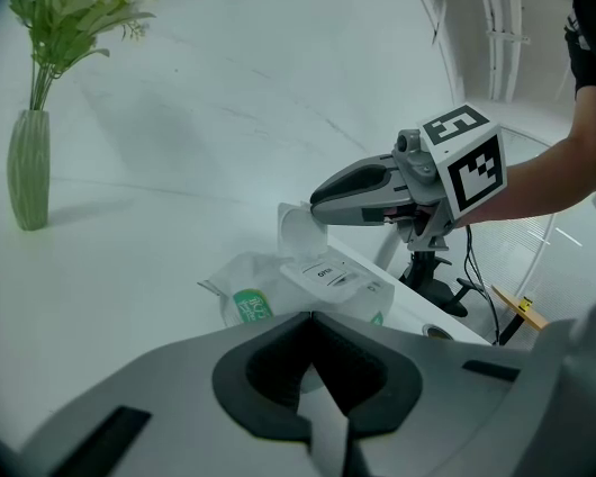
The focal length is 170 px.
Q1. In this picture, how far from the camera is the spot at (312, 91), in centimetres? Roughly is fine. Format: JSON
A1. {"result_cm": 42}

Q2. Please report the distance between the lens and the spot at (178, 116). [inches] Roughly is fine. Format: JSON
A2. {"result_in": 11}

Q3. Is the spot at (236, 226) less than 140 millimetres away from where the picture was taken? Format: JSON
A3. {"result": false}

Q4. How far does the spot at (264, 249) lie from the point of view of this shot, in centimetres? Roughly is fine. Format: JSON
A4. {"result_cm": 29}

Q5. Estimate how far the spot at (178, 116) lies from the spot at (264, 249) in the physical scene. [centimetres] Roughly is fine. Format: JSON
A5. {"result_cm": 35}

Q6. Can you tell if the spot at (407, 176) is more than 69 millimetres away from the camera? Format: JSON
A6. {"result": true}

